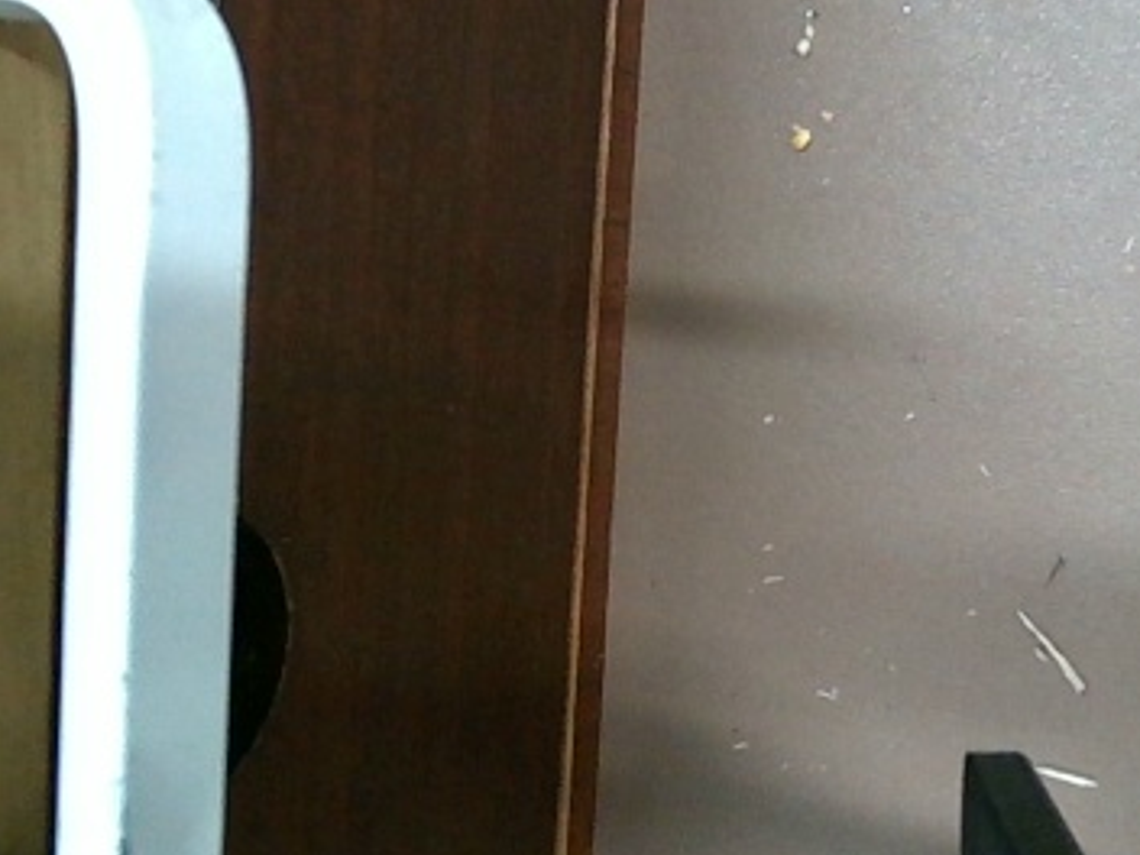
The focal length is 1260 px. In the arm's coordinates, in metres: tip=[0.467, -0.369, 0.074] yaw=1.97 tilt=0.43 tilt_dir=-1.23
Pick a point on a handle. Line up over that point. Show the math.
Handle: at (163, 163)
Where the gripper would land: (813, 615)
Error right in the picture ≈ 0.000 m
Error up in the picture ≈ 0.079 m
Picture right, in the arm's axes = (cos(yaw), sin(yaw)) = (cos(1.97), sin(1.97)) = (-0.389, 0.921)
Picture up, in the arm's axes = (-sin(yaw), cos(yaw)) = (-0.921, -0.389)
Move = error right × picture right + error up × picture up = 0.000 × (-0.389, 0.921) + 0.079 × (-0.921, -0.389) = (-0.073, -0.031) m
Goal = tip + move = (0.467, -0.369) + (-0.073, -0.031) = (0.394, -0.400) m
Distance to move = √((-0.073)² + (-0.031)²) = 0.079 m
Lined up before moving (within 0.02 m)? 0.079 ≥ 0.02, so no
